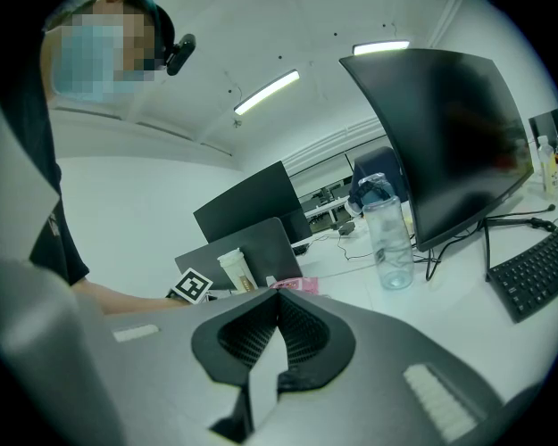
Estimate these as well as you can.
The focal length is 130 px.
(1) Between pixel (303, 178) and pixel (250, 242), what's the distance? Answer in feet.
Solution: about 10.0 feet
(2) what depth is pixel (213, 108) at
Answer in feet.
Solution: about 6.3 feet
(3) If you measured from the camera, how much farther would pixel (301, 119) be than pixel (307, 248)? Answer in feet.
Solution: about 5.7 feet
(4) depth of pixel (212, 149) relative to pixel (250, 242), how much more
Answer in feet.
Solution: about 7.5 feet
(5) Compute the depth of pixel (303, 178) in camera coordinates. Answer in feet.
Solution: about 10.5 feet
(6) How far is it from pixel (301, 119) over to pixel (307, 248)? Answer in feet.
Solution: about 9.8 feet
(7) how far between pixel (212, 149) and pixel (295, 165)
Answer in feet.
Solution: about 6.5 feet
(8) Determine whether pixel (295, 165) is located at a distance greater than 4.1 feet from the camera. Return a boolean.
Solution: true
